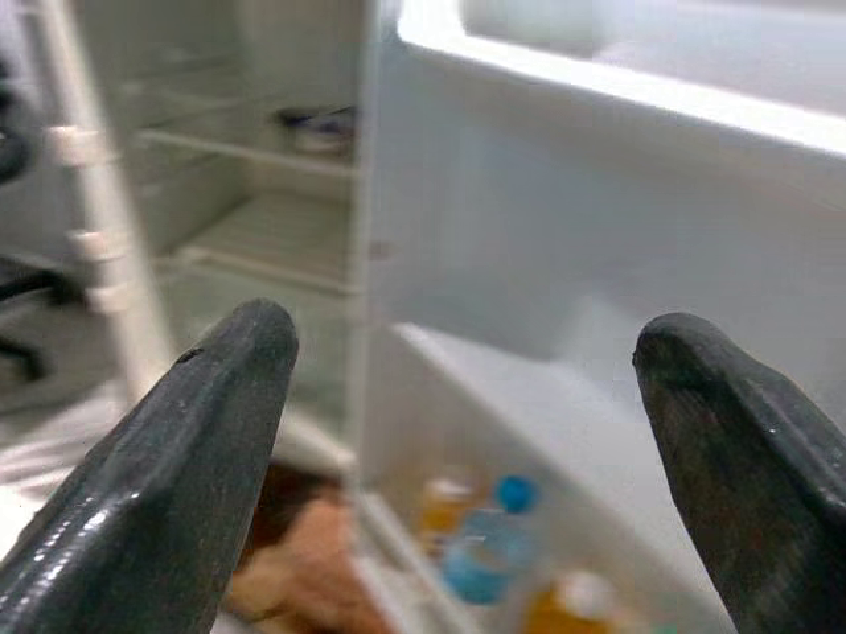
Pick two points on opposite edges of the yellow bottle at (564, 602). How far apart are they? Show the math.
True size ≈ 6.2 cm
Opposite edges: (534, 602), (615, 602)
Apparent size = 615 - 534 = 81 px
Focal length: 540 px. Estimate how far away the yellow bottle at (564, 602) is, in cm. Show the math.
Depth = focal length · true size / apparent size = 540 · 6.2 / 81 = 41.3 cm
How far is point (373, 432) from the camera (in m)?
0.487
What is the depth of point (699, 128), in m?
0.207
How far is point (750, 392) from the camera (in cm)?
7.1
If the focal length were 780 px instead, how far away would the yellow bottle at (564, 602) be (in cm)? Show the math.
Depth = focal length · true size / apparent size = 780 · 6.2 / 81 = 59.7 cm
